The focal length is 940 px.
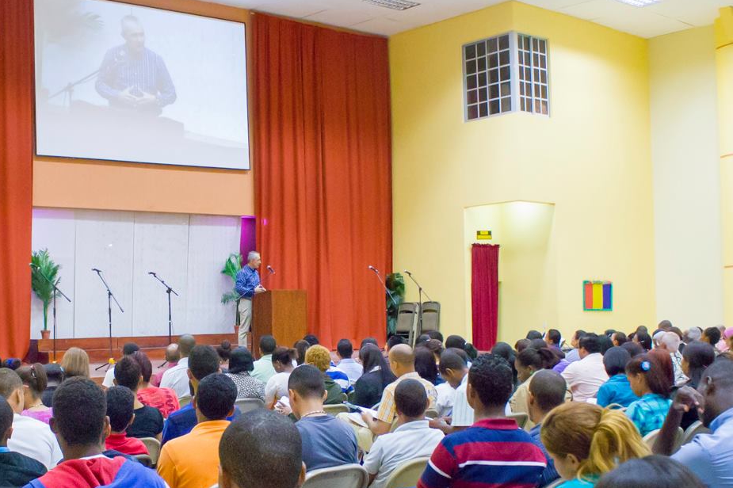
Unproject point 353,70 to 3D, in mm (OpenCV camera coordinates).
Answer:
(-223, -2722, 15054)

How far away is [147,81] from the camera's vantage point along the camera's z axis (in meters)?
12.4

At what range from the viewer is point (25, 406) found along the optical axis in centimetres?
467

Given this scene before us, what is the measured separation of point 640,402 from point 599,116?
11.0 meters

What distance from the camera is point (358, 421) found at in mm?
5187

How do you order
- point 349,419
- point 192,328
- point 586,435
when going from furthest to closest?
point 192,328
point 349,419
point 586,435

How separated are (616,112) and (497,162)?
269cm

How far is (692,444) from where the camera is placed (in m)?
3.60

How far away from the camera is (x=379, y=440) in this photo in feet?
13.0

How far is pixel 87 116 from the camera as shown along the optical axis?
11869 millimetres

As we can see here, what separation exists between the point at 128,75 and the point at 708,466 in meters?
10.2

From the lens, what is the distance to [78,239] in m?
12.2

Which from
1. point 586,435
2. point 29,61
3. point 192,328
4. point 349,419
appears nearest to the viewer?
point 586,435

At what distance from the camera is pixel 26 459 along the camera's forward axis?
9.79ft

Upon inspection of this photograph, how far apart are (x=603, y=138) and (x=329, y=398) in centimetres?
1023

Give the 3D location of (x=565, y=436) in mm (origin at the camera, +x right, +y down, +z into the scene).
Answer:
(554, 541, 2680)

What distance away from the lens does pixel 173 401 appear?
571 cm

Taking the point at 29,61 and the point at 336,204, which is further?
the point at 336,204

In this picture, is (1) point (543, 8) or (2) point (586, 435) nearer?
(2) point (586, 435)

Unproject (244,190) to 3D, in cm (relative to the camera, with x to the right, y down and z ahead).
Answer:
(-177, -77, 1358)

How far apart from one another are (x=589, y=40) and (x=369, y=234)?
14.7ft

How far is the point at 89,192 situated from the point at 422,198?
540cm

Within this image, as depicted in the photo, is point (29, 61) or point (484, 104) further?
point (484, 104)
